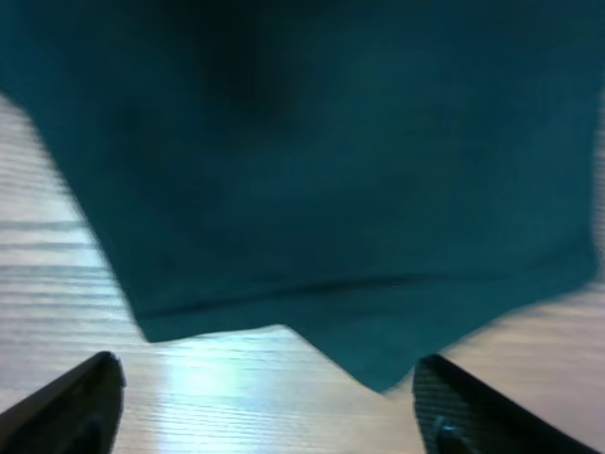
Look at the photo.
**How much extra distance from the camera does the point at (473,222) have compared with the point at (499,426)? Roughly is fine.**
10 cm

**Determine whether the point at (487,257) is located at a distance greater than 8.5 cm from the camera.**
yes

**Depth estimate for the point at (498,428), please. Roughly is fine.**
7 cm

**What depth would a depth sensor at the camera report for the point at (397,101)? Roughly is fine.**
13 cm

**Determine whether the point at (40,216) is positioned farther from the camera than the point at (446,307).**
no

